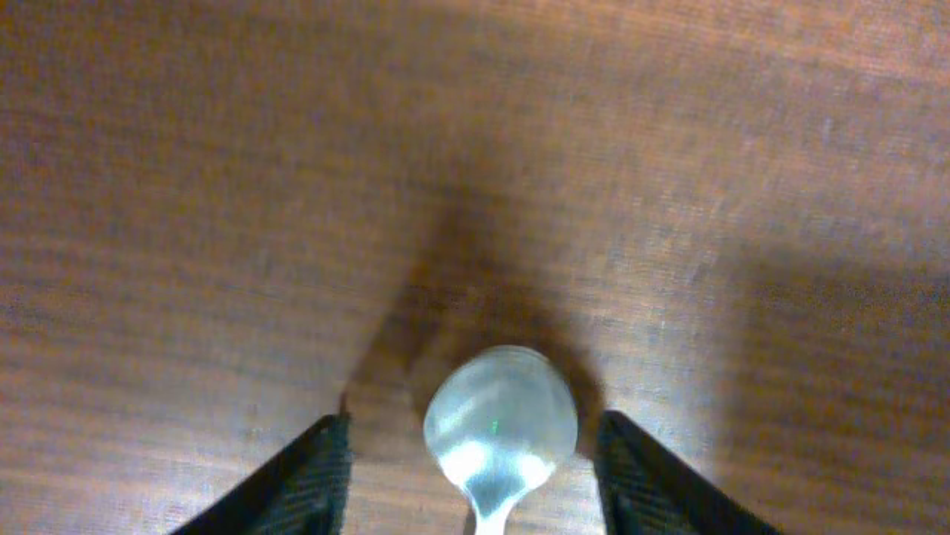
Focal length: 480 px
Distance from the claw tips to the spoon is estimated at 1.0 cm.
